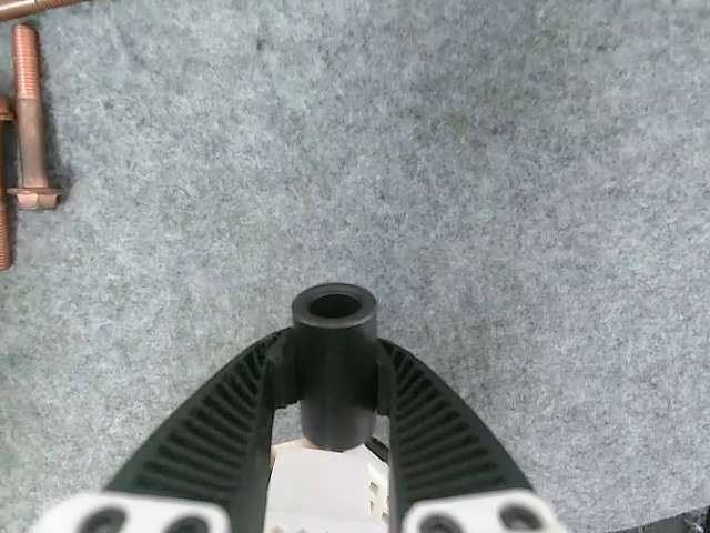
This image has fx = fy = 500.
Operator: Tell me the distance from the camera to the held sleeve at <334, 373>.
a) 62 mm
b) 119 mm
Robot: b)
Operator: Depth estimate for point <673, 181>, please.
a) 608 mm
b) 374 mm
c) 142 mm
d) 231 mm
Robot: d)
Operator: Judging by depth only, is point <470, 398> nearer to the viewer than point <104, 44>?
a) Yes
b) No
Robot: b)
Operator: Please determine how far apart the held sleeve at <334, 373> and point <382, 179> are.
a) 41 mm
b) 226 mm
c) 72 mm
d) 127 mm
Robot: d)
